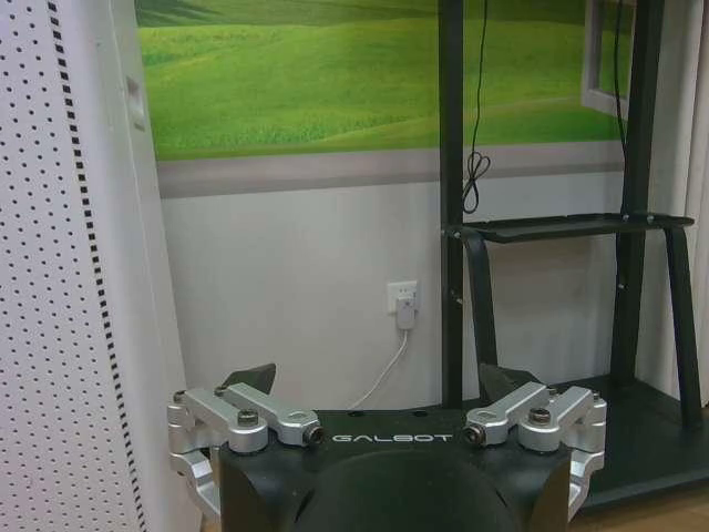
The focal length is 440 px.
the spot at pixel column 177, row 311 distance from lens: 106.7 centimetres
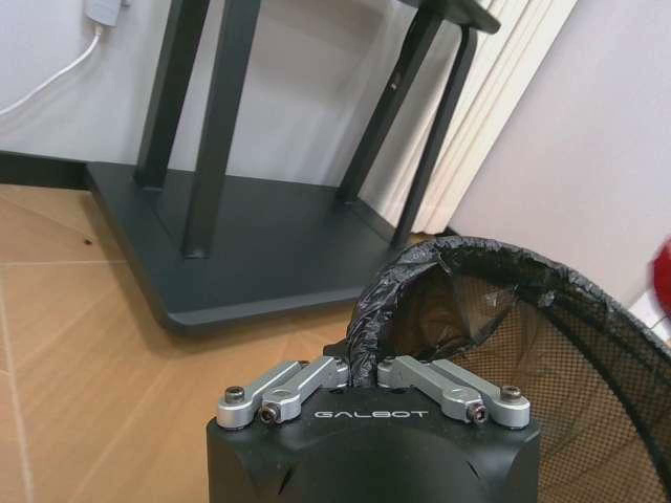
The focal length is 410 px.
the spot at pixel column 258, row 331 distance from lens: 68.9 centimetres
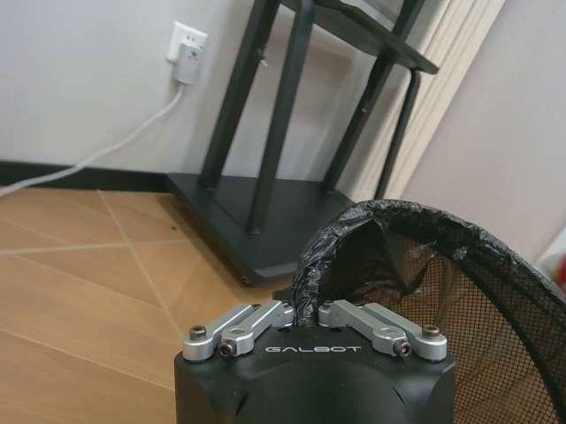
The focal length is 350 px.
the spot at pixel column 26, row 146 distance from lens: 72.7 centimetres
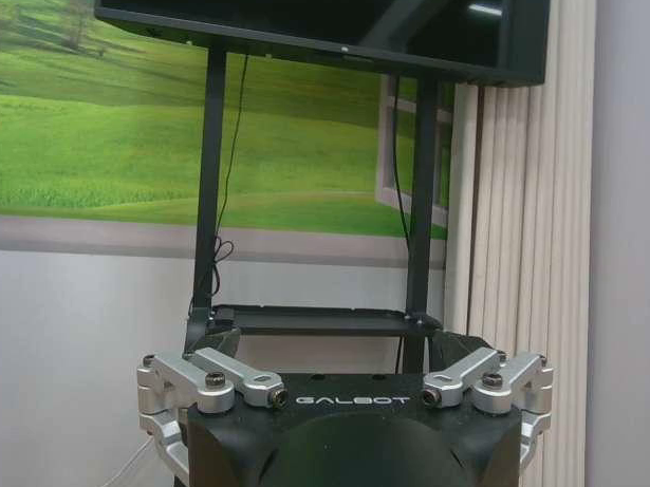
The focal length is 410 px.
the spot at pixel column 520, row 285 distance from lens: 105.0 centimetres
